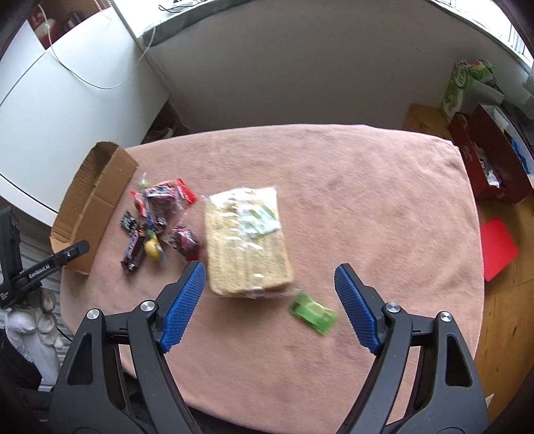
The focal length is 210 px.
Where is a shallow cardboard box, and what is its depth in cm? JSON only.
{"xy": [97, 197], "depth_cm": 25.8}
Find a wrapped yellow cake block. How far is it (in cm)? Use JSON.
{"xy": [247, 244], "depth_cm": 18.4}
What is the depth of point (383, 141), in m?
0.24
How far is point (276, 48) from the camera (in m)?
0.48
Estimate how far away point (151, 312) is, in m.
0.07
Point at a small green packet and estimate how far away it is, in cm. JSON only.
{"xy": [312, 315], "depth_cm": 18.3}
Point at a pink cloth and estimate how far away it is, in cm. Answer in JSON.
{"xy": [350, 200], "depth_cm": 22.4}
